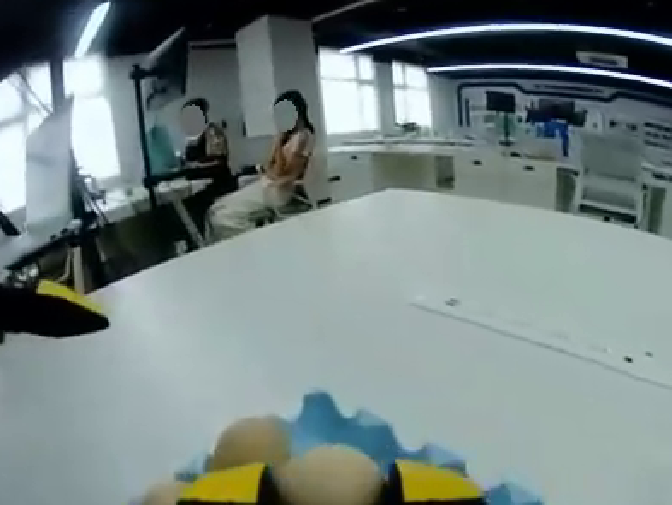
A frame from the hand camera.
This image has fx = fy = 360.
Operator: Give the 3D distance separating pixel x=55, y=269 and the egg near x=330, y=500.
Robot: 235.8 cm
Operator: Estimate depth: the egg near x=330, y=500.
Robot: 9.1 cm
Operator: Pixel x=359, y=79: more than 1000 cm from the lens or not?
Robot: No
